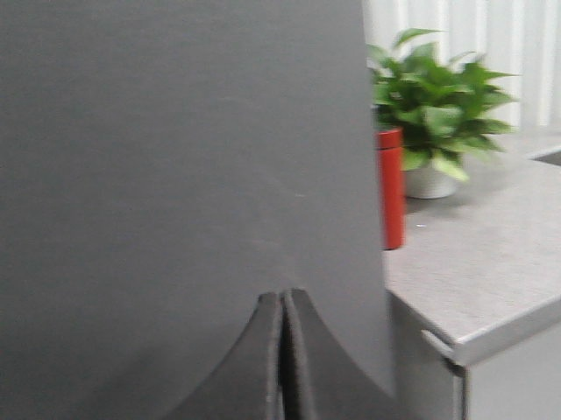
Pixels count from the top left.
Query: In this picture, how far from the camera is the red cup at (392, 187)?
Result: Approximately 30.3 in.
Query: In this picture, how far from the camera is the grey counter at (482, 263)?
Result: Approximately 28.8 in.
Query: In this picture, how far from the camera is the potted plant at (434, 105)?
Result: Approximately 34.9 in.
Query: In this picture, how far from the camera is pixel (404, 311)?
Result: Approximately 26.4 in.
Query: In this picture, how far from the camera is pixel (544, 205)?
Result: Approximately 35.7 in.
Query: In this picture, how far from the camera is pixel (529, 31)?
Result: Approximately 50.6 in.
